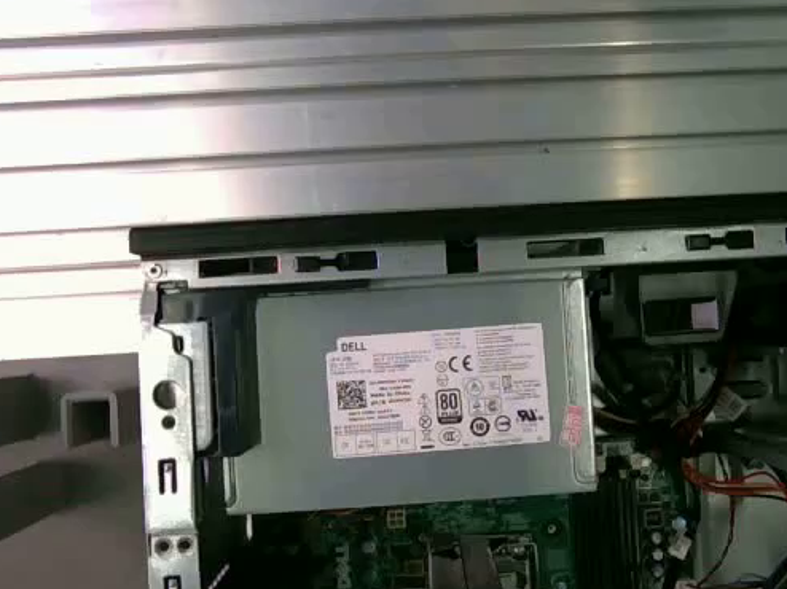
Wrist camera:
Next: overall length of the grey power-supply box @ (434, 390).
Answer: About 0.12 metres.
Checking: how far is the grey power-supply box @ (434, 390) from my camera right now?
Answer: About 0.22 metres.
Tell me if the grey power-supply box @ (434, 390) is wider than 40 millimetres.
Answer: Yes.
